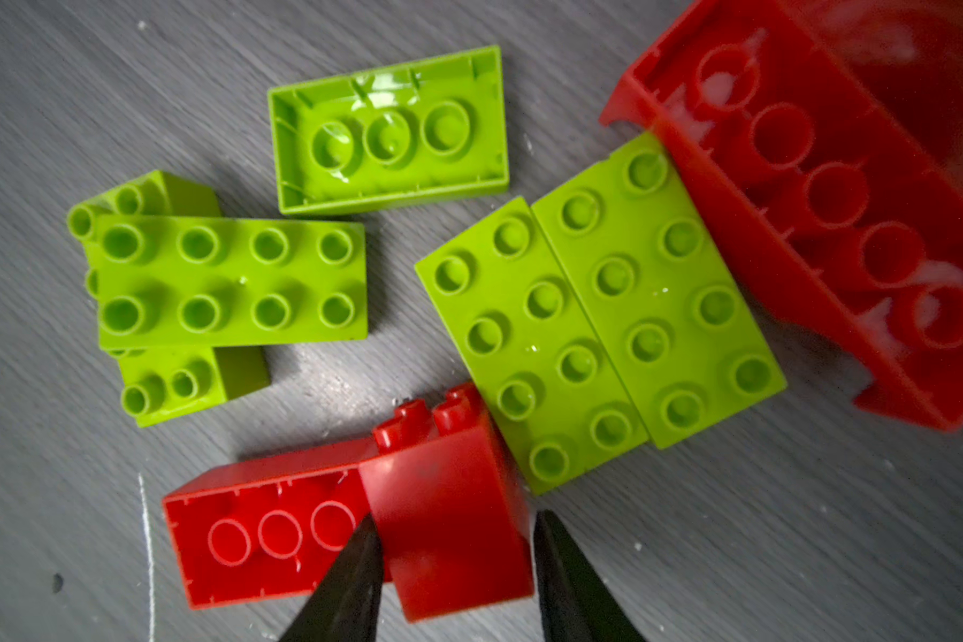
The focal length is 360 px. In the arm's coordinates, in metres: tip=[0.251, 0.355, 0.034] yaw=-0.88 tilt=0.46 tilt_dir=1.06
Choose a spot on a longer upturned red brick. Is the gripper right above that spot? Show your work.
Longer upturned red brick: pixel (265, 534)
Going straight down, the gripper lands at: (458, 529)
Error right in the picture: about -0.054 m
Error up in the picture: about -0.004 m
Picture right, in the arm's axes = (cos(yaw), sin(yaw)) = (cos(-0.88), sin(-0.88)) = (0.637, -0.771)
Picture up, in the arm's axes = (-sin(yaw), cos(yaw)) = (0.771, 0.637)
Move = error right * picture right + error up * picture up = -0.054 * (0.637, -0.771) + (-0.004) * (0.771, 0.637) = (-0.037, 0.039) m
Goal = tip + move = (0.251, 0.355) + (-0.037, 0.039) = (0.214, 0.394) m
Length of the move = sqrt((-0.037)^2 + 0.039^2) = 0.054 m
Lined up (within 0.02 m)? 0.054 >= 0.02, so no
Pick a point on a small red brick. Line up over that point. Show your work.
Small red brick: pixel (449, 516)
Going straight down, the gripper lands at: (458, 529)
Error right in the picture: about 0.000 m
Error up in the picture: about 0.011 m
Picture right, in the arm's axes = (cos(yaw), sin(yaw)) = (cos(-0.88), sin(-0.88)) = (0.637, -0.771)
Picture up, in the arm's axes = (-sin(yaw), cos(yaw)) = (0.771, 0.637)
Move = error right * picture right + error up * picture up = 0.000 * (0.637, -0.771) + 0.011 * (0.771, 0.637) = (0.008, 0.007) m
Goal = tip + move = (0.251, 0.355) + (0.008, 0.007) = (0.259, 0.362) m
Length of the move = sqrt(0.008^2 + 0.007^2) = 0.011 m
Lined up before the move (within 0.02 m)? 0.011 < 0.02, so yes
